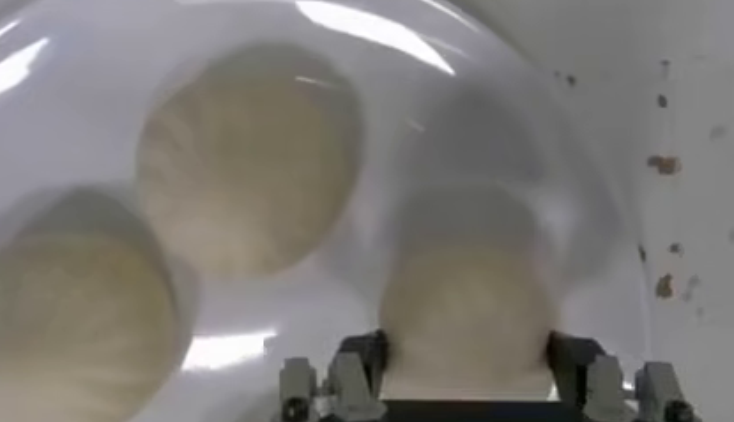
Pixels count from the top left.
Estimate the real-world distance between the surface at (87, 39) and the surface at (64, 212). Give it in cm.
6.8 cm

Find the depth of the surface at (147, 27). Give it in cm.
22.9 cm

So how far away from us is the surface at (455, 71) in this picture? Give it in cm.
22.7 cm

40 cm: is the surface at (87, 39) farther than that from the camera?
no

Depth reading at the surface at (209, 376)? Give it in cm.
25.1 cm

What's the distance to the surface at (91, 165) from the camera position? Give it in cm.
24.5 cm

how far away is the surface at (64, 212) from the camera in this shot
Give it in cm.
24.5 cm

